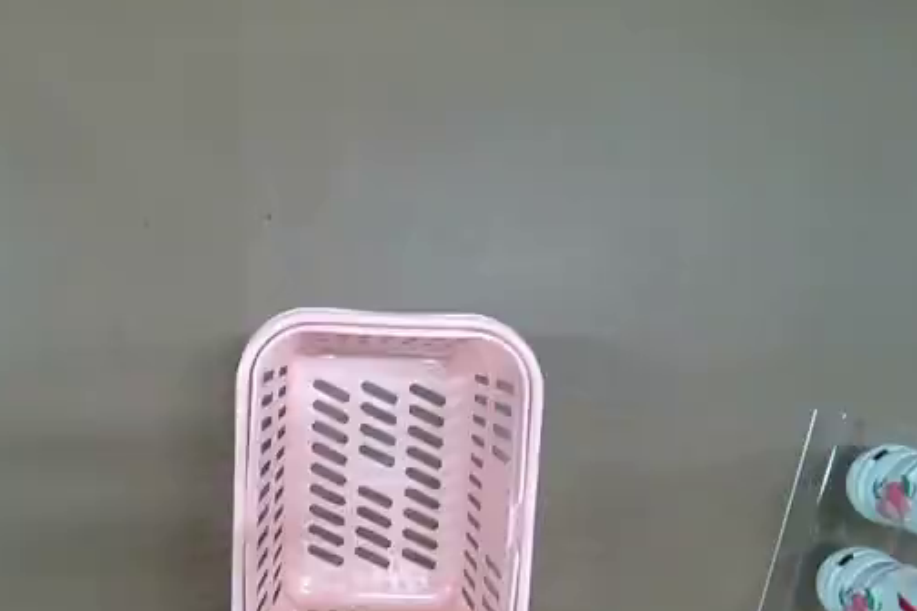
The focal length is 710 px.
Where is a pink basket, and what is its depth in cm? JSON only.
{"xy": [388, 428], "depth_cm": 61.2}
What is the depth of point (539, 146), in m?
0.592
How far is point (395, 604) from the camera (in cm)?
62.1
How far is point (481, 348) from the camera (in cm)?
50.9
